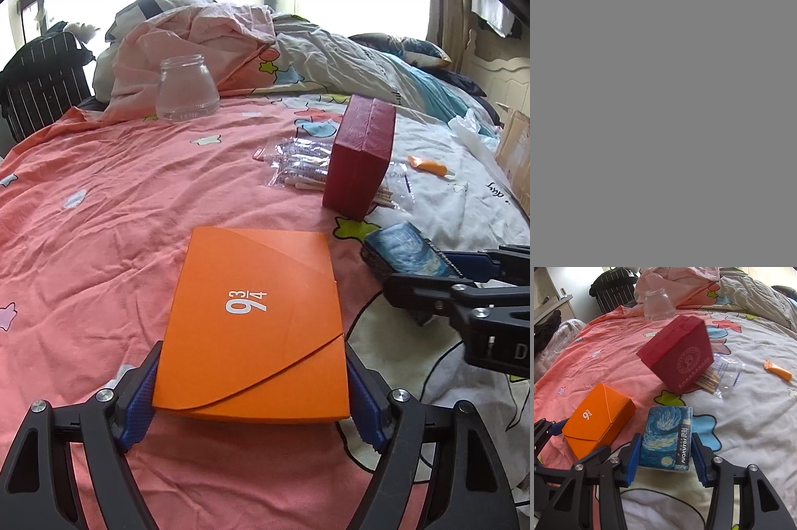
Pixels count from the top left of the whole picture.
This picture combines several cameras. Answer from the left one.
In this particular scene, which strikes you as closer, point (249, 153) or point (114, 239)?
point (114, 239)

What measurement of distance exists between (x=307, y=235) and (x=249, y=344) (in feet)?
0.228

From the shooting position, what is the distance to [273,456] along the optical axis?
0.087m

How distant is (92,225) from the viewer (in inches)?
6.68

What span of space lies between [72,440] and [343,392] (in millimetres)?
101

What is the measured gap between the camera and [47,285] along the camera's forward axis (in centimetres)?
13.5

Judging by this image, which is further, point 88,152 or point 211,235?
point 88,152

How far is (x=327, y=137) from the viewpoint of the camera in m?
0.275

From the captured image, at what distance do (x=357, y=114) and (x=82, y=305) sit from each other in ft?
0.712

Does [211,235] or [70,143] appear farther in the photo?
[70,143]

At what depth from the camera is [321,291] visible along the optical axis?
11.3cm

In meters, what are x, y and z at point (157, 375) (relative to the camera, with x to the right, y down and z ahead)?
(-0.041, 0.042, 0.084)

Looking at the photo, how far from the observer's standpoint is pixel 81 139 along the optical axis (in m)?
0.272

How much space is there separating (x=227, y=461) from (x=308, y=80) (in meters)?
0.567

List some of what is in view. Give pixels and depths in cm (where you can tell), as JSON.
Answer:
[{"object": "clear glass jar", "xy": [186, 88]}, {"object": "dark red box", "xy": [360, 159], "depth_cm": 12.8}, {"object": "small orange tube", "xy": [427, 165], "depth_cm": 25.1}, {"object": "black striped bag", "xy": [44, 86]}, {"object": "orange box", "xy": [256, 323], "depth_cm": 10.2}, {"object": "bed sheet", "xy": [79, 228], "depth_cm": 16.7}]

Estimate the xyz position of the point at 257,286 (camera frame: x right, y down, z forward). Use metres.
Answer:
(-0.004, 0.010, 0.113)

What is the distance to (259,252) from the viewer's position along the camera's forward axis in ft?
0.415

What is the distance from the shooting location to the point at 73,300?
0.129m
